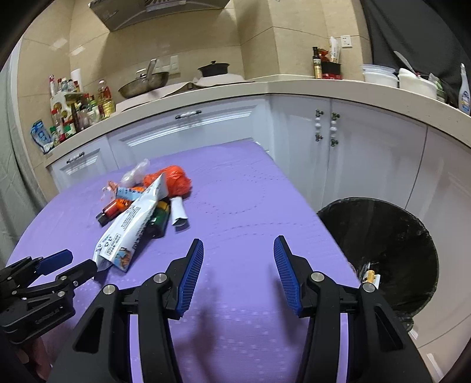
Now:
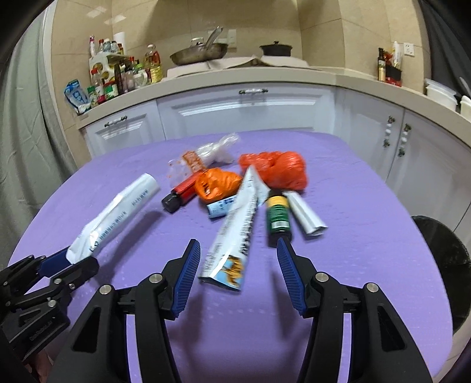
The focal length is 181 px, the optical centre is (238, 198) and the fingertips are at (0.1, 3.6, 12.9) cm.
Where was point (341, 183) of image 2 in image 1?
[229, 182]
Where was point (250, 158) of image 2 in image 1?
[149, 176]
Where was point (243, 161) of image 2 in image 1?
[144, 179]
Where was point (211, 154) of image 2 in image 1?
[130, 178]
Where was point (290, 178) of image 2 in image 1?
[170, 186]
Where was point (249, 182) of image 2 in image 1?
[146, 195]
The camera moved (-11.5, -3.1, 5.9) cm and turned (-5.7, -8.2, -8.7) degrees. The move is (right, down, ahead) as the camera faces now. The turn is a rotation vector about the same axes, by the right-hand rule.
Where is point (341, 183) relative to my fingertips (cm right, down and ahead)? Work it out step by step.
Same point in image 1: (229, 182)
Lens distortion: too large to triangulate
Estimated depth ≈ 23.1 cm
Right of the camera ≈ 14.9 cm
Down from the camera ≈ -2.2 cm
From the fingertips = (right, down, depth) - fingertips = (14.9, -2.2, 23.1) - (0.1, 3.6, 12.9) = (14.8, -5.8, 10.2) cm
Between the fingers? no
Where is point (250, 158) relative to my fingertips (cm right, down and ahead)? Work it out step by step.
Same point in image 1: (149, 176)
Lens distortion: too large to triangulate
Estimated depth ≈ 23.0 cm
Right of the camera = (x - centre x) × depth / focal length = (250 - 238) × 23.0 / 181 = 1.5 cm
Down from the camera = (y - centre y) × depth / focal length = (158 - 198) × 23.0 / 181 = -5.1 cm
From the fingertips = (right, down, depth) - fingertips = (1.5, -5.1, 23.0) - (0.1, 3.6, 12.9) = (1.4, -8.7, 10.1) cm
Between the fingers? no
